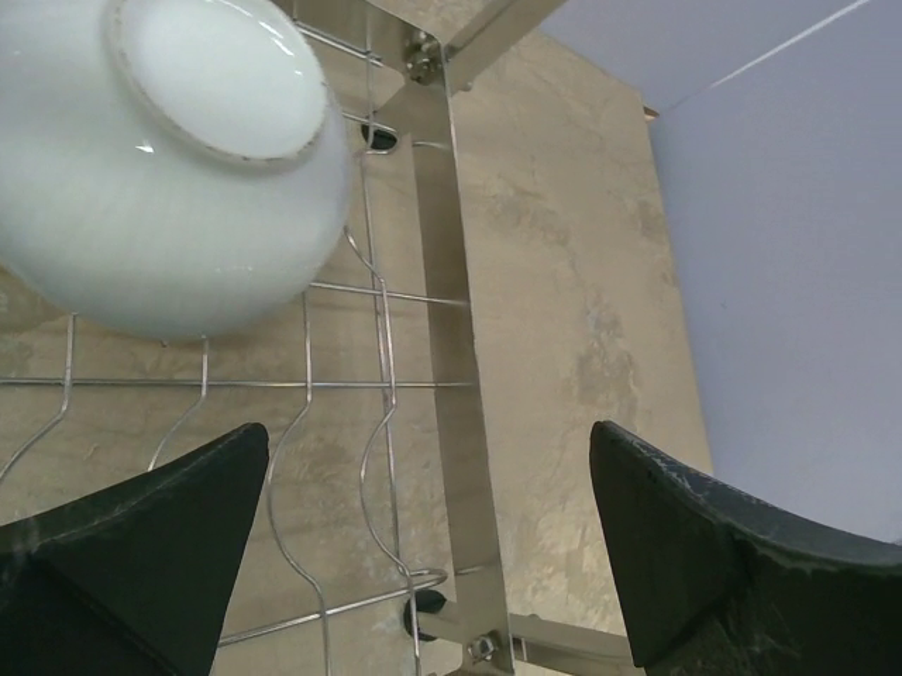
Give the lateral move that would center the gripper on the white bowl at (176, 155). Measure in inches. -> left by 2.2 inches
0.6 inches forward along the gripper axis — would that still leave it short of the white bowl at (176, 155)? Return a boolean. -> true
